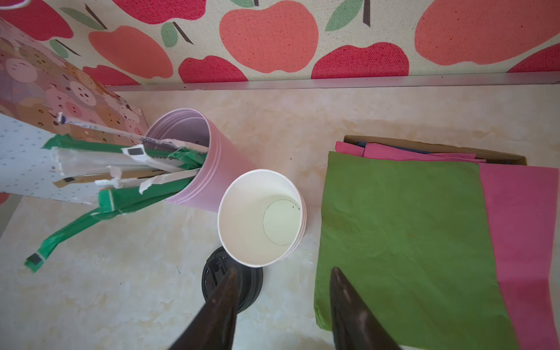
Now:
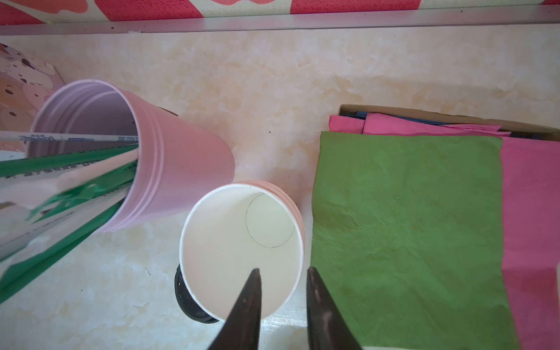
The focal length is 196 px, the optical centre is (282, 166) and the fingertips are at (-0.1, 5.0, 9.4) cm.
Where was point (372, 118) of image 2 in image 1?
[370, 146]
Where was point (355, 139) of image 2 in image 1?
[356, 160]
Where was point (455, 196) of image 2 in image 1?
[444, 210]
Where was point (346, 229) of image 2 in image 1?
[350, 233]
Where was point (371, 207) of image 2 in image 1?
[371, 216]
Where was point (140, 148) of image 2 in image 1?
[210, 147]
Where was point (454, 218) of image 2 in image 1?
[445, 229]
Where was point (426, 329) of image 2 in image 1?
[426, 330]
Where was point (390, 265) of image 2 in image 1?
[390, 268]
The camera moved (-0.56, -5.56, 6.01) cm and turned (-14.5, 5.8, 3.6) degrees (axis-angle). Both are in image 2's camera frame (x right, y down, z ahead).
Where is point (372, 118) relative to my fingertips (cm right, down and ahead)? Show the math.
In image 1: (370, 146)
Lens distortion: small
Corrected for the turn = (370, 146) rotated by (14.5, -5.8, -3.6) degrees = (349, 90)
Parallax in y = 90 - 118 = -28 px
Pixels from centre = 90 - 166 = -76 px
Depth = (focal length * move down - pixels from centre * move ahead) / parallax = (196 * (-5.56) - (-76) * 6.01) / (-28) = (-1089.76 - (-456.76)) / (-28) = -633 / (-28) = 22.6 cm
Right of the camera: about 10.3 cm
Down from the camera: about -5.2 cm
From the fingertips = (right, down, depth) - fingertips = (10.3, -5.2, 22.6) - (-0.1, 5.0, 9.4) = (10.4, -10.2, 13.2) cm
Between the fingers? no
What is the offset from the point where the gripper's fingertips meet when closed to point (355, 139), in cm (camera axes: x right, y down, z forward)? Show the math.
In image 1: (356, 160)
Lens distortion: small
Corrected for the turn = (356, 160) rotated by (14.5, -5.8, -3.6) degrees = (335, 106)
Parallax in y = 106 - 139 = -33 px
Pixels from centre = 106 - 166 = -60 px
Depth = (focal length * move down - pixels from centre * move ahead) / parallax = (196 * (-5.56) - (-60) * 6.01) / (-33) = (-1089.76 - (-360.6)) / (-33) = -729.16 / (-33) = 22.1 cm
Right of the camera: about 8.1 cm
Down from the camera: about -2.8 cm
From the fingertips = (right, down, depth) - fingertips = (8.1, -2.8, 22.1) - (-0.1, 5.0, 9.4) = (8.2, -7.8, 12.7) cm
Between the fingers? no
